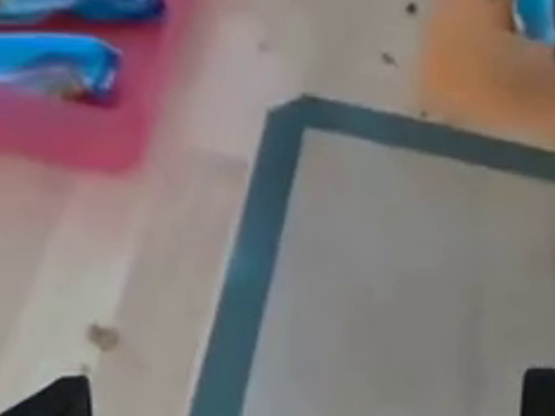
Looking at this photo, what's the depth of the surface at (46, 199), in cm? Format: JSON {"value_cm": 43}
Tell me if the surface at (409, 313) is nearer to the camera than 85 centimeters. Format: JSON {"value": true}
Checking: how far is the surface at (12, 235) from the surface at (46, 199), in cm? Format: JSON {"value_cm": 3}
